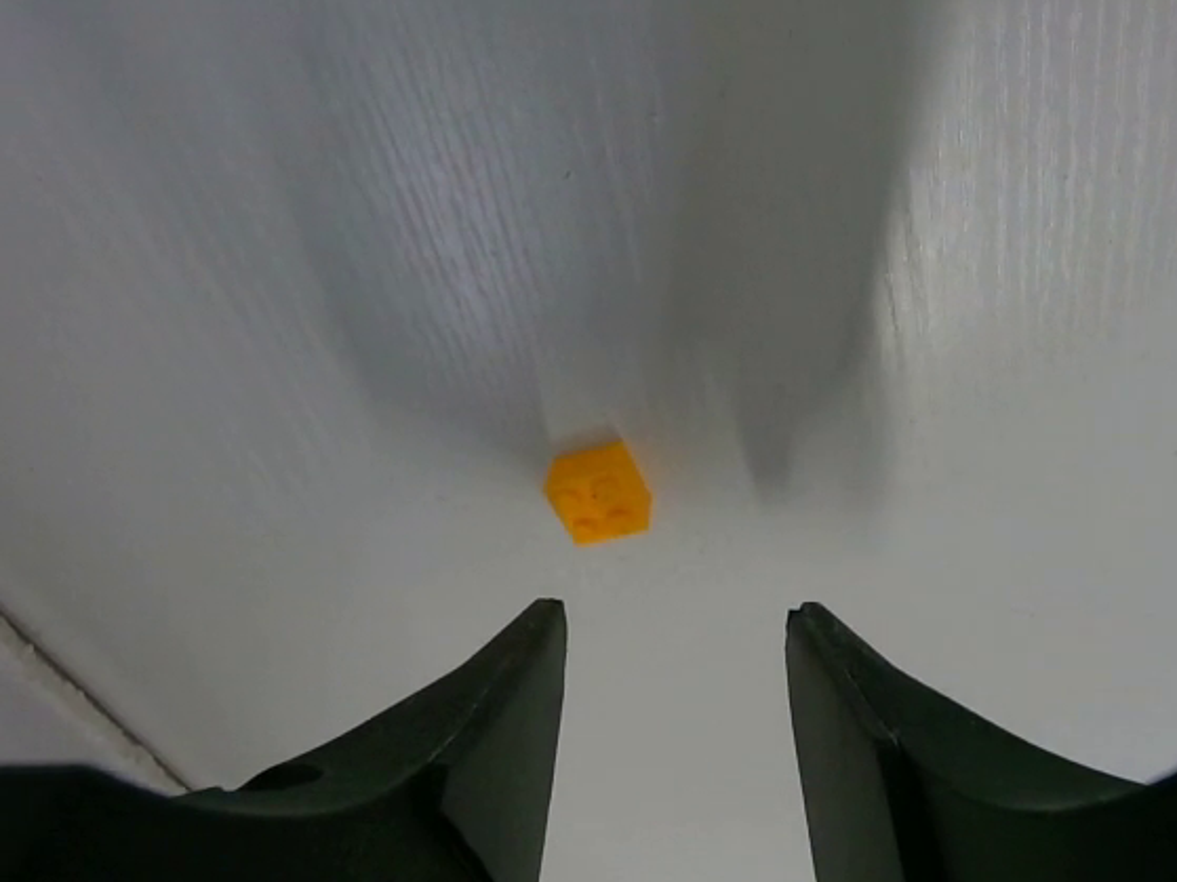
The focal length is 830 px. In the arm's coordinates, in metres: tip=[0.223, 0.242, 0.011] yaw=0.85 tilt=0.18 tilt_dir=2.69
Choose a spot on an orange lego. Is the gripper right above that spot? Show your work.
Orange lego: pixel (596, 489)
Spot straight below the gripper: (680, 511)
Gap right in the image ≈ -0.016 m
Gap up in the image ≈ 0.012 m
Image right, in the arm's axes = (cos(yaw), sin(yaw)) = (cos(0.85), sin(0.85)) = (0.660, 0.751)
Image up, in the arm's axes = (-sin(yaw), cos(yaw)) = (-0.751, 0.660)
Move = gap right × image right + gap up × image up = -0.016 × (0.660, 0.751) + 0.012 × (-0.751, 0.660) = (-0.020, -0.004) m
Target = tip + move = (0.223, 0.242) + (-0.020, -0.004) = (0.203, 0.238) m
Distance to move = √((-0.020)² + (-0.004)²) = 0.02040 m
Lined up (within 0.02 m)? 0.02040 ≥ 0.02, so no
